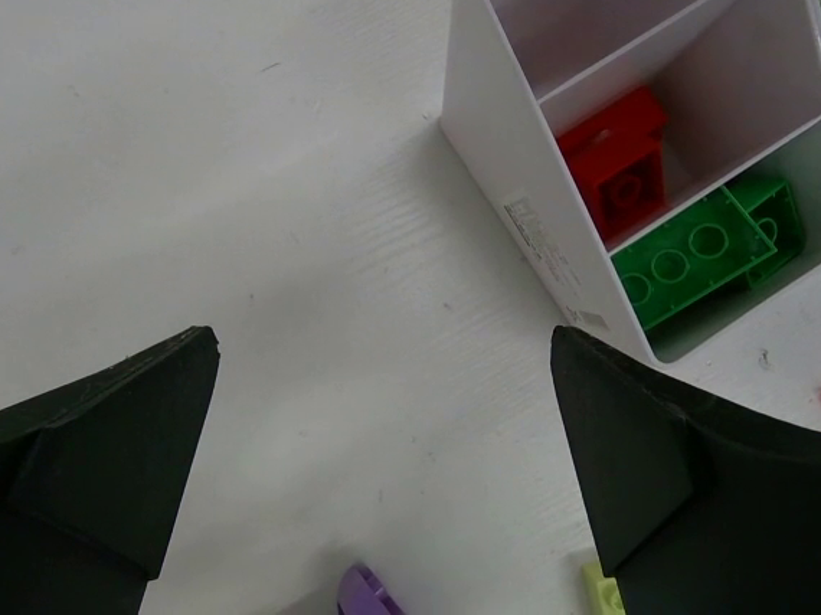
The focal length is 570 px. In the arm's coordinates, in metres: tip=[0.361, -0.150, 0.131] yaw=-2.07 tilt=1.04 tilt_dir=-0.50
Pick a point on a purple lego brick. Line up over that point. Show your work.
Purple lego brick: at (363, 586)
Spot straight below the gripper: (388, 350)
Offset right in the picture ~ -0.010 m
Offset up in the picture ~ -0.097 m
Picture right, in the arm's axes = (cos(yaw), sin(yaw)) = (cos(-2.07), sin(-2.07)) = (-0.479, -0.878)
Picture up, in the arm's axes = (-sin(yaw), cos(yaw)) = (0.878, -0.479)
Move = offset right * picture right + offset up * picture up = -0.010 * (-0.479, -0.878) + (-0.097) * (0.878, -0.479) = (-0.080, 0.055) m
New position = tip + move = (0.361, -0.150) + (-0.080, 0.055) = (0.281, -0.095) m
Length of the move = sqrt((-0.080)**2 + 0.055**2) = 0.097 m
Lined up before the move (within 0.02 m)? 0.097 >= 0.02, so no
